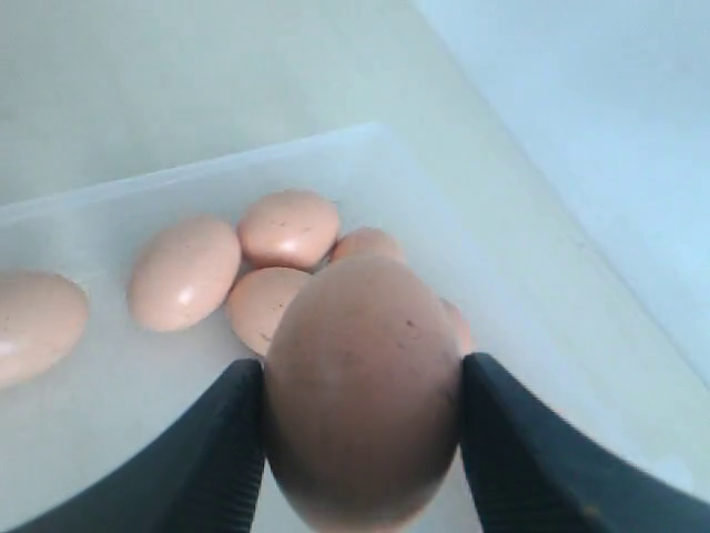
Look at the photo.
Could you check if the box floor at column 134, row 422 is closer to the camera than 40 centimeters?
yes

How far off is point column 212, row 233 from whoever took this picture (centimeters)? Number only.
24.1

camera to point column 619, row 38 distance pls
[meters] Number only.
0.349

